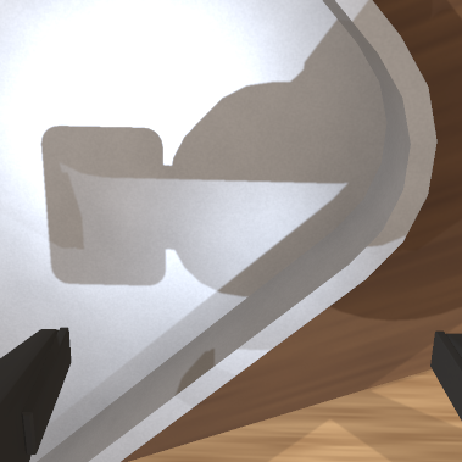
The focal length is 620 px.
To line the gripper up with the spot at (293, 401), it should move 0.017 meters to the right and 0.046 meters down.
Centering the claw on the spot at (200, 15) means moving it 0.013 meters to the left and 0.078 meters up.
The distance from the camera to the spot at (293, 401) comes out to 0.207 meters.
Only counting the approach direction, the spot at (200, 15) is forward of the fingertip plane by 0.036 meters.
